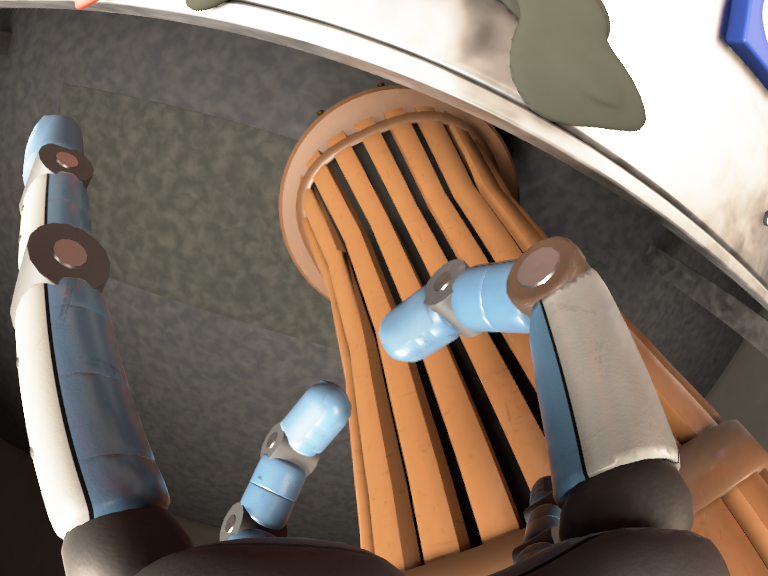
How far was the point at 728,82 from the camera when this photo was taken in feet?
0.925

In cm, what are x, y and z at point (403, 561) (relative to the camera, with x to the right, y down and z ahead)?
(1.5, 20.9, 24.7)

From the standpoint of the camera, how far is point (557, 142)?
310 millimetres

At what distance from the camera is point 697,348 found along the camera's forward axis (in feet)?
5.357

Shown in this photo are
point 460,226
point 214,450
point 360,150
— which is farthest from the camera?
point 214,450

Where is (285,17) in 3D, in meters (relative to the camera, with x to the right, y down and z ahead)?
(-0.077, -0.212, 0.248)

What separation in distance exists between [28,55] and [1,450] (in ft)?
7.614

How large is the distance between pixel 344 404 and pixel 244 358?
1347mm

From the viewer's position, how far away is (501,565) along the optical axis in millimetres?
207

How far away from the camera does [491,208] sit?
2.121 feet

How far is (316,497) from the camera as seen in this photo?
1794mm

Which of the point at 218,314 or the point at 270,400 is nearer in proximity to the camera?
the point at 218,314

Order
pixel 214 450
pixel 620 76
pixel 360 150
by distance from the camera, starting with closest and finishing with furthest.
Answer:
pixel 620 76 < pixel 360 150 < pixel 214 450

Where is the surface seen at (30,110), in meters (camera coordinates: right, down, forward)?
(-1.256, -0.631, 0.878)

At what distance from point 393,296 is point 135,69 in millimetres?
1094

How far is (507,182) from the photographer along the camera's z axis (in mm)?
898

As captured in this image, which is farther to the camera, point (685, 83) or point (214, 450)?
point (214, 450)

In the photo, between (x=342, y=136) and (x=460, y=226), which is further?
(x=342, y=136)

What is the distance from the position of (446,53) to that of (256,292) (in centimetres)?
112.3

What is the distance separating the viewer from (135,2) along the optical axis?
0.221 m

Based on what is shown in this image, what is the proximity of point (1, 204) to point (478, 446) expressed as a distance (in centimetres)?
180.7

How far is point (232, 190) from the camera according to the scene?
111.2cm

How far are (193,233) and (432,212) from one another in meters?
0.863
